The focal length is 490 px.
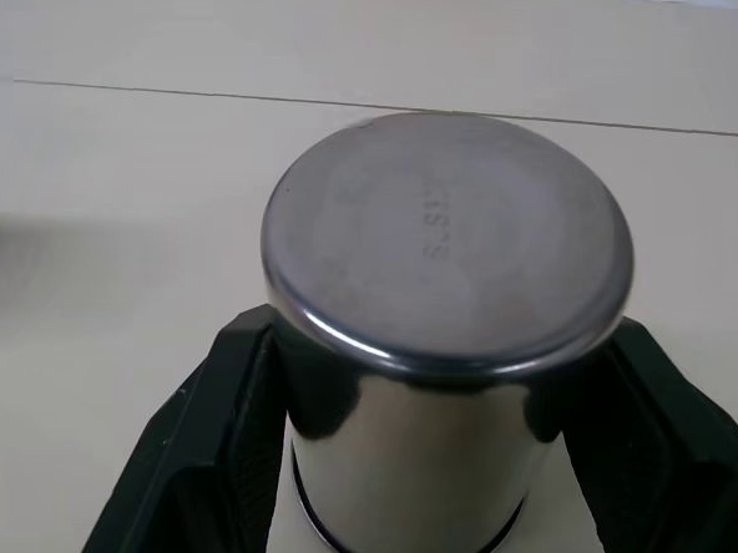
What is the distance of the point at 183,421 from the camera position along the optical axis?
0.061 metres

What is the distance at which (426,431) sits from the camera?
2.46 inches

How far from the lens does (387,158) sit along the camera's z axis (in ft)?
0.238

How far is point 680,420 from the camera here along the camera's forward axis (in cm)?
6.2

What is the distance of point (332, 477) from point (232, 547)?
0.019 m

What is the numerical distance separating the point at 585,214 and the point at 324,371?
0.040m

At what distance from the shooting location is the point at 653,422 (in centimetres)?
6.3

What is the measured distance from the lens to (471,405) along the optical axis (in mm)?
59

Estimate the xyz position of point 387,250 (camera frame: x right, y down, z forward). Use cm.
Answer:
(0.2, -0.3, 6.3)

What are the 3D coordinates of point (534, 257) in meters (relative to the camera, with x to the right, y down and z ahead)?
(0.021, -0.002, 0.062)

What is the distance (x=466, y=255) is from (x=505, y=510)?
50mm

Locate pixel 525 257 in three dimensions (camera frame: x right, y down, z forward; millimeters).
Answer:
(20, -2, 62)

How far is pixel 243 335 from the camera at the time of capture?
7.3 centimetres

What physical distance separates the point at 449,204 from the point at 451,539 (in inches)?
2.25

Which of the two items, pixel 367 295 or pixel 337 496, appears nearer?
pixel 367 295

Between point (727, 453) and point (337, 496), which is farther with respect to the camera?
point (337, 496)

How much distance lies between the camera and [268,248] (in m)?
0.064

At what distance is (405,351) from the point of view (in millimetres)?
55
